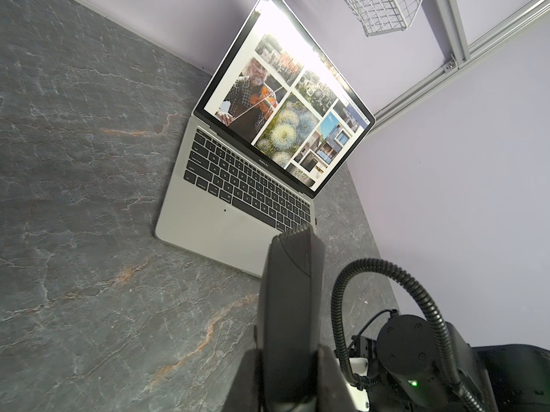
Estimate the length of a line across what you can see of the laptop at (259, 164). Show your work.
Physical span ≈ 36.0 cm
Edge pixels: (213, 259), (318, 46)
Span in pixels = √((318 - 213)² + (259 - 46)²) = 237 px
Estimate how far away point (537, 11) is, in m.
0.627
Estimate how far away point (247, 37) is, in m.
0.381
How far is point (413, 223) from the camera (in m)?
0.758
